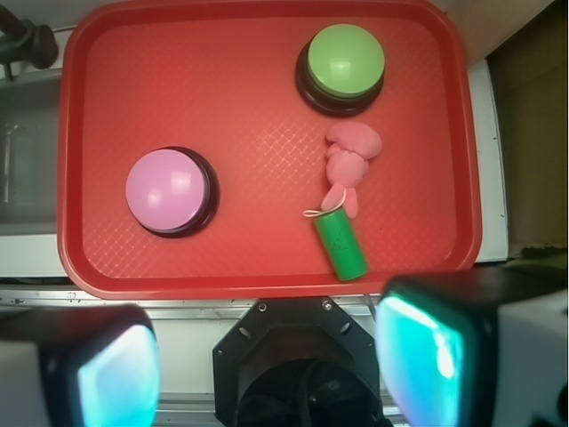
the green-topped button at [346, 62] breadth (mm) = 71
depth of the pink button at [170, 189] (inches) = 9.9
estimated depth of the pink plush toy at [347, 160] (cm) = 25.4
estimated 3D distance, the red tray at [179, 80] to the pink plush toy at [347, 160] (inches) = 7.3
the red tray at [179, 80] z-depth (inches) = 11.4
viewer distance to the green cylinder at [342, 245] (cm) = 25.7
